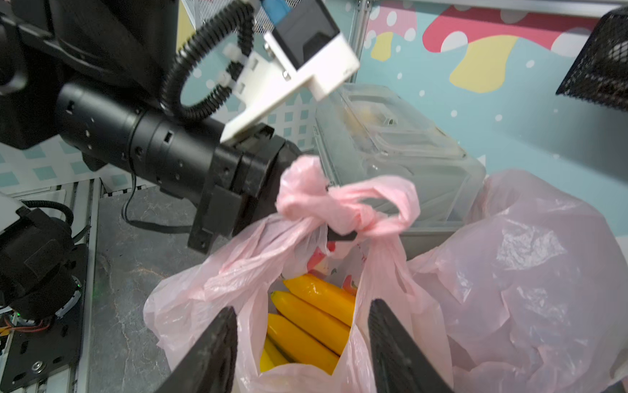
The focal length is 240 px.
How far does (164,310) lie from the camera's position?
16.2 centimetres

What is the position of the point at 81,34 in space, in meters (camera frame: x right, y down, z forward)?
(-0.122, -0.079, 0.118)

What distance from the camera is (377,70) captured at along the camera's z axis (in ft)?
2.484

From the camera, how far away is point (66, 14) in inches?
4.50

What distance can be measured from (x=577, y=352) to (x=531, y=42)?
1.594 feet

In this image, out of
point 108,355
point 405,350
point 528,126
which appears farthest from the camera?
point 528,126

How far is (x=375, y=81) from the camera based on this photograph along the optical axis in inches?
30.41

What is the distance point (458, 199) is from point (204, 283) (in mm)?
400

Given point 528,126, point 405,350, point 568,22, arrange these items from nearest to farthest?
1. point 405,350
2. point 568,22
3. point 528,126

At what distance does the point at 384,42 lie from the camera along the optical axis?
71.8cm

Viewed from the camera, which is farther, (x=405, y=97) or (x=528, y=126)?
(x=405, y=97)

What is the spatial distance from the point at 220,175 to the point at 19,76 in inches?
5.05

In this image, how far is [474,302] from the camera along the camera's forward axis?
0.289 meters

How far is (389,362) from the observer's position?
7.9 cm

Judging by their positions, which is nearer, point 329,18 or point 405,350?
point 405,350

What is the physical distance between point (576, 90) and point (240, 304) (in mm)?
439

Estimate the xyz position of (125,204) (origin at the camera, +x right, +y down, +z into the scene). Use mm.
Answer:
(-401, 16, 493)

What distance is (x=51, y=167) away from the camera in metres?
0.481

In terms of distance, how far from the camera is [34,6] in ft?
0.376

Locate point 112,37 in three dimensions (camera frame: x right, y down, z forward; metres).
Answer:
(-0.100, -0.073, 0.111)

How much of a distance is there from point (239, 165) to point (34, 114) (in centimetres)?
13.4

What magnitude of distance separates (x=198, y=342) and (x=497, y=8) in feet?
2.214

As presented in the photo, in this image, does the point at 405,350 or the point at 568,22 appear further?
the point at 568,22
